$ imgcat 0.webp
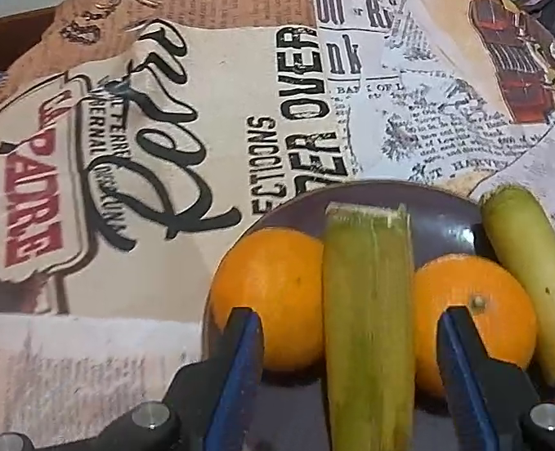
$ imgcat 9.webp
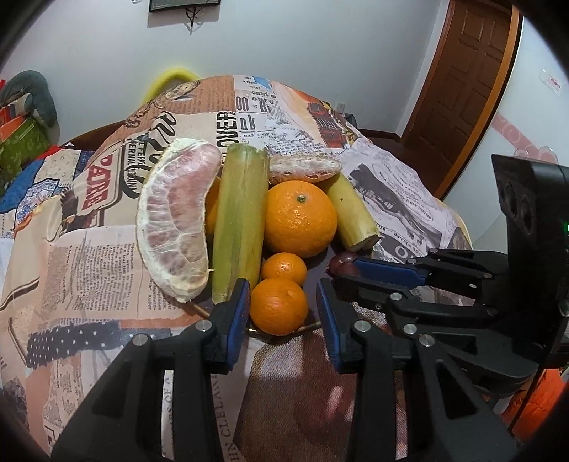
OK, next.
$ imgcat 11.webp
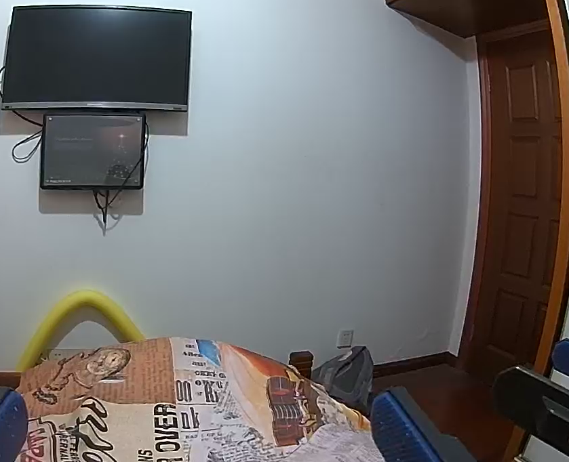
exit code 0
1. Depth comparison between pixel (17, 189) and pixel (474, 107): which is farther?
Pixel (474, 107) is further away.
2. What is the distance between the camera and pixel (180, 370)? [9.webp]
It's roughly 5.2 centimetres from the lens.
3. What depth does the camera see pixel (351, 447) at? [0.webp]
I'd say 17.6 centimetres.
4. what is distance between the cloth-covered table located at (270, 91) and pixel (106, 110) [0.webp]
approx 14.3 centimetres
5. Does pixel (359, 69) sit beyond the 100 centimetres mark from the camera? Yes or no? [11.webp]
yes
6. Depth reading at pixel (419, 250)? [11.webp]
Pixel (419, 250) sits about 223.6 centimetres away.
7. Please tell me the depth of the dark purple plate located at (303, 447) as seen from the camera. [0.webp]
Depth: 20.0 centimetres.
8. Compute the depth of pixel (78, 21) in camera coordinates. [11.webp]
It's about 132.2 centimetres away.
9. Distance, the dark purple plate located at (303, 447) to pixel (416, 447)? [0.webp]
About 5.1 centimetres, straight-line.
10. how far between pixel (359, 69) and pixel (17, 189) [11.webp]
Somewhere around 164.3 centimetres.
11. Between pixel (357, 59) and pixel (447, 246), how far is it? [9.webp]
My estimate is 168.4 centimetres.
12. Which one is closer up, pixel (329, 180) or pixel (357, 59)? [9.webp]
It looks like pixel (329, 180) is nearer.
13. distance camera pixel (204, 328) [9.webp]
Its depth is about 7.4 centimetres.
